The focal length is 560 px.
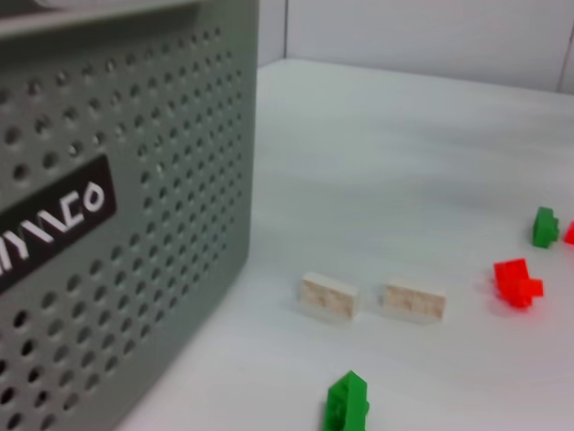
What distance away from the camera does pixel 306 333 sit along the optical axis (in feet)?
0.935

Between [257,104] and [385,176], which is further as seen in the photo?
[257,104]

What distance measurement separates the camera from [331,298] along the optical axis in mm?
298

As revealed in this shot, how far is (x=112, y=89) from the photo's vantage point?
17.3 centimetres

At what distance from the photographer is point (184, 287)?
0.806ft

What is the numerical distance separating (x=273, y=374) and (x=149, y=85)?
14.1 cm

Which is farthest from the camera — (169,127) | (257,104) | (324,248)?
(257,104)

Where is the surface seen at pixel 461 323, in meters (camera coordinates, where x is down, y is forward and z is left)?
(0.057, 0.298, -0.092)

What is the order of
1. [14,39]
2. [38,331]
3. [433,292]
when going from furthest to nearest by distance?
[433,292] > [38,331] > [14,39]

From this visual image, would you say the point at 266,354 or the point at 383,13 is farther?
the point at 383,13

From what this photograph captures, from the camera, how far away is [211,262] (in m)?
0.265

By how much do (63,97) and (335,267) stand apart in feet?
0.713

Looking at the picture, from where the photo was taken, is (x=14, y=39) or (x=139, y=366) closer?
(x=14, y=39)

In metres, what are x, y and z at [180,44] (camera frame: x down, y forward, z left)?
(-0.063, 0.205, 0.039)

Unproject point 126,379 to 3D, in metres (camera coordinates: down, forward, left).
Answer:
(0.063, 0.215, 0.062)

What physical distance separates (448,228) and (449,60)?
1.510ft

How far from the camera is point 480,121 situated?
613 mm

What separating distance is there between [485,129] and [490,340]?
354mm

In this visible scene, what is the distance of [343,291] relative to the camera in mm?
293

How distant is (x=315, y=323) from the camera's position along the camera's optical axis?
11.49 inches

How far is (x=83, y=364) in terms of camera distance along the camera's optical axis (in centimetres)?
18.7

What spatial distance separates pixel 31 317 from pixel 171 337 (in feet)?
0.284

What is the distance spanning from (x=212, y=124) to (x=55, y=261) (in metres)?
0.098
